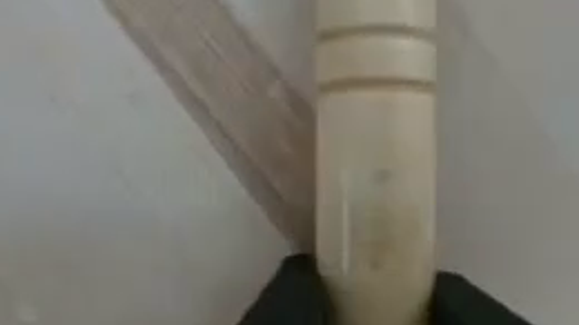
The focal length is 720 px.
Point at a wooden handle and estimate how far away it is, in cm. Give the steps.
Position in the image: (377, 74)
Edge pixels: (317, 230), (433, 230)
Size in pixels = 433 - 317 = 116 px
Actual size: about 1.6 cm
Distance from the camera = focal length * actual size / size in pixels = 720 * 1.6 / 116 = 9.9 cm
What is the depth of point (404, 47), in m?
0.10
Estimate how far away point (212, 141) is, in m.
0.11
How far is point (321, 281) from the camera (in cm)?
9.9
